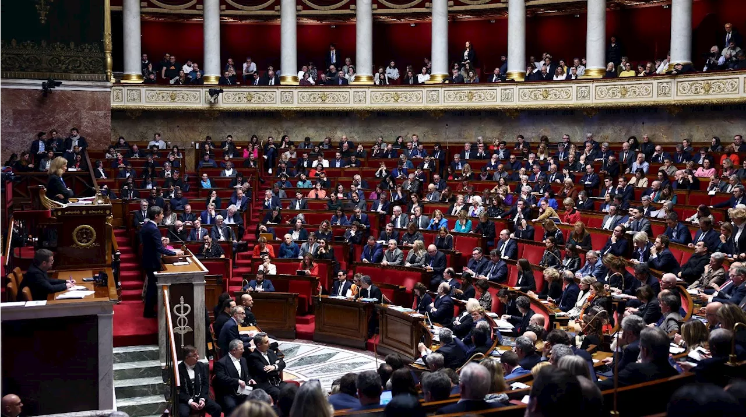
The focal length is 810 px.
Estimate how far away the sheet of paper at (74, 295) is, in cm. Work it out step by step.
Endpoints: (56, 296), (93, 294)
Physical size ≈ 34.4 cm
Size in pixels = √((93 - 56)² + (296 - 294)²) = 37 px
Distance = focal length × physical size / size in pixels = 810 × 34.4 / 37 = 753.1 cm
